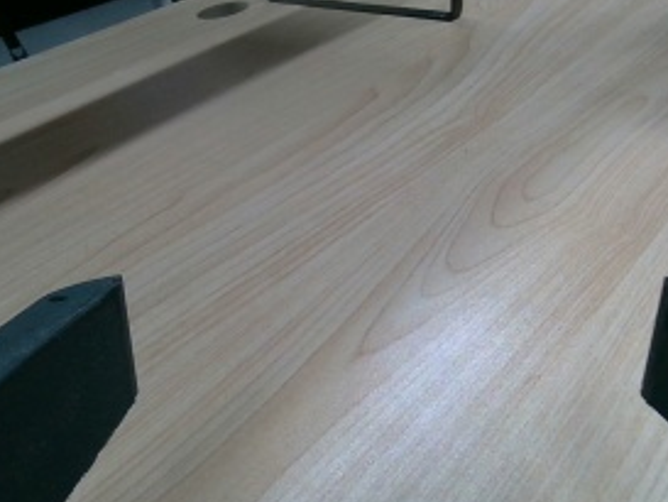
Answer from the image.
Query: The surface at (x=292, y=358) is it farther from camera than the surface at (x=233, y=62)? Answer yes or no.
Result: no
Query: Who is nearer to the camera, the surface at (x=135, y=280) or the surface at (x=564, y=366)?
Result: surface at (x=564, y=366)
Query: Could you estimate how far the surface at (x=400, y=123) is from the camera in centimetres? Just the number.
Result: 25.4
Query: Estimate how far from the lens the surface at (x=573, y=231) is. (Unit: centimetres) Just the number.
Result: 17.9
